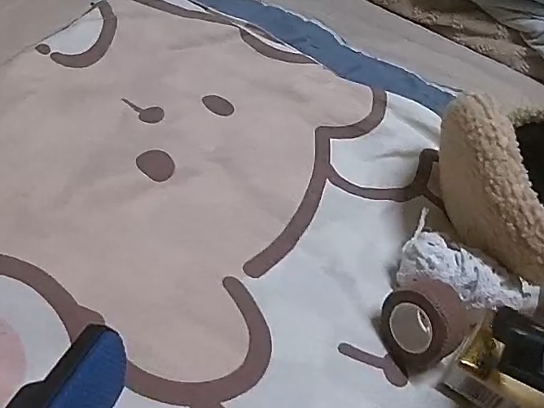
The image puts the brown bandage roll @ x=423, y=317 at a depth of 255 millimeters.
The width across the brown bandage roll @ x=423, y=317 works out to 49 millimeters.
